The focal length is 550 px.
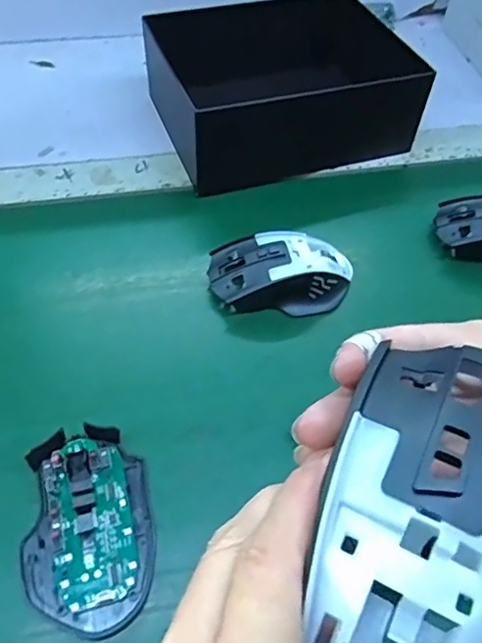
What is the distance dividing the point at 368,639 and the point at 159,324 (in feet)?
1.037

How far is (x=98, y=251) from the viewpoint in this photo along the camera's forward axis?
47.1 cm

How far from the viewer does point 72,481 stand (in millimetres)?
334

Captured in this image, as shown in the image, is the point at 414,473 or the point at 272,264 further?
the point at 272,264

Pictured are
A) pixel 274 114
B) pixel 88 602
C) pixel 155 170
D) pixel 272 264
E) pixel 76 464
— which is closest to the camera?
pixel 88 602

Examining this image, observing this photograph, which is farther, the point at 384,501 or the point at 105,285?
the point at 105,285

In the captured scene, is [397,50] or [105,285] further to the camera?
[397,50]

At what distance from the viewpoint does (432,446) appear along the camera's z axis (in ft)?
0.466

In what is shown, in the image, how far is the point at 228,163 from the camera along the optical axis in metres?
0.493

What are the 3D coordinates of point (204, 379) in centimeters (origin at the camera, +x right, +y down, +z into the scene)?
(-2.7, 4.4, 41.1)

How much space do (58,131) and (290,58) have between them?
0.261 metres

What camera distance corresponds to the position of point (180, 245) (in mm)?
475

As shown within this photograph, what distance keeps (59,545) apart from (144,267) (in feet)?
0.751

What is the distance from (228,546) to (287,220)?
0.392 meters

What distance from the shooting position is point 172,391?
1.330 ft

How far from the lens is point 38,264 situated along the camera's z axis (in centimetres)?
45.7

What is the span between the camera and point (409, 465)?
0.141 m

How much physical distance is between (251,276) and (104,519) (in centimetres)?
19.8

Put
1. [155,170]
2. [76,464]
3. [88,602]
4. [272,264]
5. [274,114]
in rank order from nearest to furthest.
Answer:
[88,602]
[76,464]
[272,264]
[274,114]
[155,170]

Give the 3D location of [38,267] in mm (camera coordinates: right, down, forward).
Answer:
(-168, -45, 454)

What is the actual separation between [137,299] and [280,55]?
33.5 centimetres

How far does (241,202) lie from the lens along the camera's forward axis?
51.6 centimetres

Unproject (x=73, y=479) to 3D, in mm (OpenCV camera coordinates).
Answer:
(-102, 96, 335)
